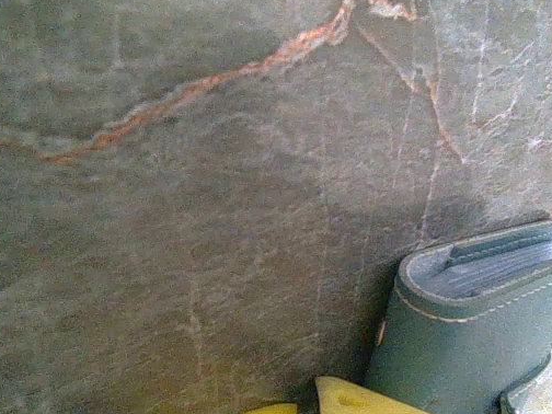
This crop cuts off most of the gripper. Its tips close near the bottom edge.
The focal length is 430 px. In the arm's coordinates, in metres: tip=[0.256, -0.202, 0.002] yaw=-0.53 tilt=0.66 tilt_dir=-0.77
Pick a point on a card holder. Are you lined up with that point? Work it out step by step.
Card holder: pixel (481, 306)
Spot straight below the gripper: (300, 400)
Error right in the picture: about 0.027 m
Error up in the picture: about 0.026 m
Picture right, in the arm's axes = (cos(yaw), sin(yaw)) = (cos(-0.53), sin(-0.53)) = (0.863, -0.506)
Picture up, in the arm's axes = (-sin(yaw), cos(yaw)) = (0.506, 0.863)
Move = error right * picture right + error up * picture up = 0.027 * (0.863, -0.506) + 0.026 * (0.506, 0.863) = (0.036, 0.009) m
Goal = tip + move = (0.256, -0.202) + (0.036, 0.009) = (0.292, -0.193) m
Distance to move = sqrt(0.036^2 + 0.009^2) = 0.037 m
Lined up (within 0.02 m)? 0.037 >= 0.02, so no
